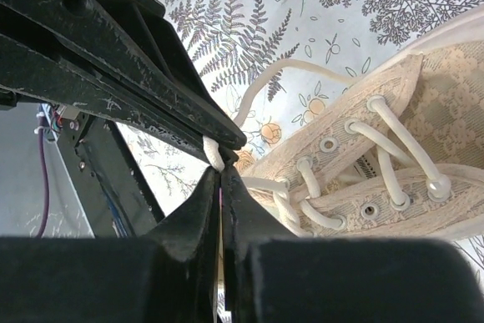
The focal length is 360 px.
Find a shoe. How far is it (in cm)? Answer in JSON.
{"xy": [385, 151], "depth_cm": 17.0}
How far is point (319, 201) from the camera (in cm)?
17.6
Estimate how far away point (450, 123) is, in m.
0.175
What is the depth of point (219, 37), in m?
0.323
